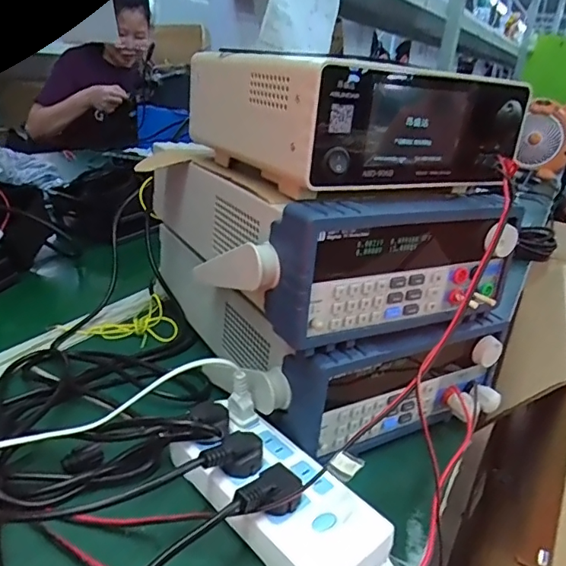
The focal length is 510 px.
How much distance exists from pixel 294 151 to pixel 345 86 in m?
0.052

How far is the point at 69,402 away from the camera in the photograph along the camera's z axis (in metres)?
0.454

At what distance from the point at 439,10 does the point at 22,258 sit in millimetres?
1290

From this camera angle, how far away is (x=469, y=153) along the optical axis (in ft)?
1.361

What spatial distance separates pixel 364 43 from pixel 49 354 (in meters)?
1.959

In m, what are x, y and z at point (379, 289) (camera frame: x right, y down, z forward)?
(0.073, 0.005, 0.388)

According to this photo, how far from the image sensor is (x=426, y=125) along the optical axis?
15.01 inches

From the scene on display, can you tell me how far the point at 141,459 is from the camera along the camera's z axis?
1.333 feet

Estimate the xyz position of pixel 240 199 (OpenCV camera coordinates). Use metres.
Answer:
(-0.035, -0.068, 0.422)

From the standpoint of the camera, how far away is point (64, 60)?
1717 millimetres

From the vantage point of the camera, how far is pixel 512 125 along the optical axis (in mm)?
419

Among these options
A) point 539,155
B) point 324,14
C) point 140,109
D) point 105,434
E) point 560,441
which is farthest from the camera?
point 539,155

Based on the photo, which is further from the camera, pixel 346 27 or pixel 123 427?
pixel 346 27

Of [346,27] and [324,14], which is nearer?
[324,14]

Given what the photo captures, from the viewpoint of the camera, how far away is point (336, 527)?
33.8 cm

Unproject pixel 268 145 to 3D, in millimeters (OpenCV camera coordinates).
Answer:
(-11, -103, 384)

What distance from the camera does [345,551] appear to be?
32.7 centimetres

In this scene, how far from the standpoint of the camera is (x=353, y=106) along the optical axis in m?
0.342

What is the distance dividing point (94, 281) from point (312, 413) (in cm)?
49.6

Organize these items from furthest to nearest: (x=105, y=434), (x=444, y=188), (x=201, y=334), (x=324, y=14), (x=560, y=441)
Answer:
(x=324, y=14) → (x=560, y=441) → (x=201, y=334) → (x=444, y=188) → (x=105, y=434)

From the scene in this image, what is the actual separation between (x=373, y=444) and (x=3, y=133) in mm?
2140

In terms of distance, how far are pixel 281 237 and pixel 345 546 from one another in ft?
0.679

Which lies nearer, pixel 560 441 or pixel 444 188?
pixel 444 188
